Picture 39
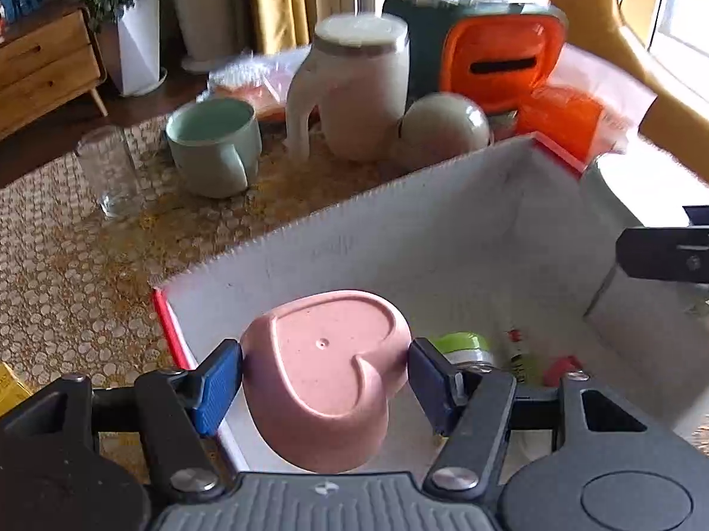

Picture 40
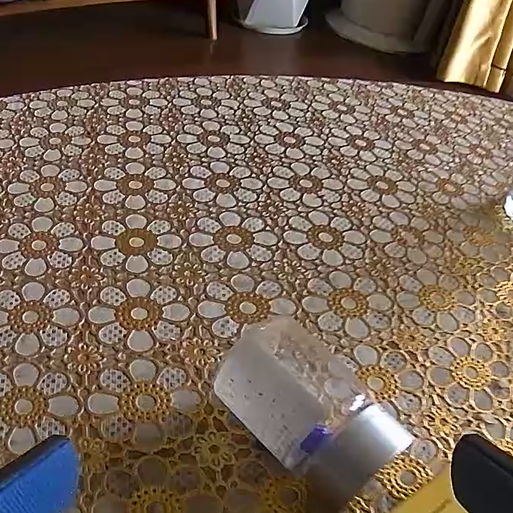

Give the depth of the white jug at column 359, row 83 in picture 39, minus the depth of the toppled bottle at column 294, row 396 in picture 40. 7.3 inches
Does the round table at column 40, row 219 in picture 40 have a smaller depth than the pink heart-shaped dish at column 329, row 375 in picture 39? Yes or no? no
